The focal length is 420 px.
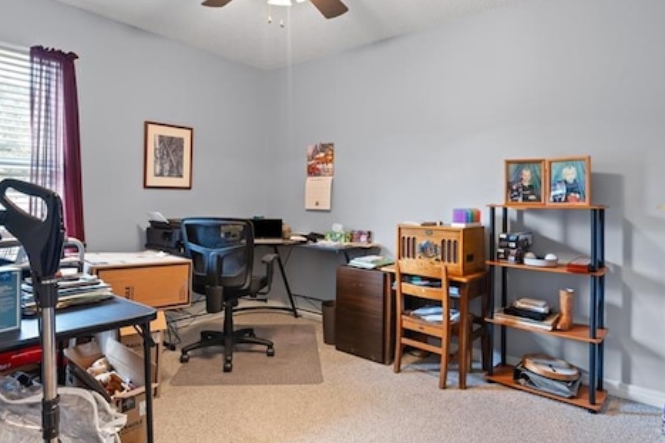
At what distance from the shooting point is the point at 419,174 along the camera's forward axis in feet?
11.4

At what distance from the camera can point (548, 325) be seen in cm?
252

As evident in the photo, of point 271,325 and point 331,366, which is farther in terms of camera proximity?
point 271,325

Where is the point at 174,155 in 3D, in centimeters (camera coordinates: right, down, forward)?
(-146, -61, 383)

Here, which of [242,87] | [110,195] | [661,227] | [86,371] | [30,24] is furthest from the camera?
[242,87]

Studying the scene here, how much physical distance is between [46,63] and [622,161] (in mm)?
3917

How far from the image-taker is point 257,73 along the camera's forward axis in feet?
14.9

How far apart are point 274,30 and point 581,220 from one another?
9.09ft

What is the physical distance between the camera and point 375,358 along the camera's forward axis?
311 centimetres

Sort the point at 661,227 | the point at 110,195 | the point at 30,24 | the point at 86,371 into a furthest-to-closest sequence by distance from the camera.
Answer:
1. the point at 110,195
2. the point at 30,24
3. the point at 661,227
4. the point at 86,371

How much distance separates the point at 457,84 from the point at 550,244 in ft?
4.47

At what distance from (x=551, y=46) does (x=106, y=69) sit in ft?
10.9

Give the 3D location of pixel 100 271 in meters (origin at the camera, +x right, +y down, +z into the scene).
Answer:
(-1.48, 0.31, 2.64)

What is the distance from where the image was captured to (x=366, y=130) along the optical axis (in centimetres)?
382

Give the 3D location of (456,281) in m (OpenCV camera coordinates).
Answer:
(0.80, 0.39, 2.74)

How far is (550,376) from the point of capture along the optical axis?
2554 mm

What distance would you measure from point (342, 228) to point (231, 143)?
148cm

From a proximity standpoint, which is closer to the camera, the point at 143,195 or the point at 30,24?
the point at 30,24

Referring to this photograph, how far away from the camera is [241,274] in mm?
3047

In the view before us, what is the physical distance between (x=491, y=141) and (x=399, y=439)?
6.90 ft

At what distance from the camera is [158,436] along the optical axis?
2.07 m

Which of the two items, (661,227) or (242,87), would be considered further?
(242,87)

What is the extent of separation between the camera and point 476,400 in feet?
8.30
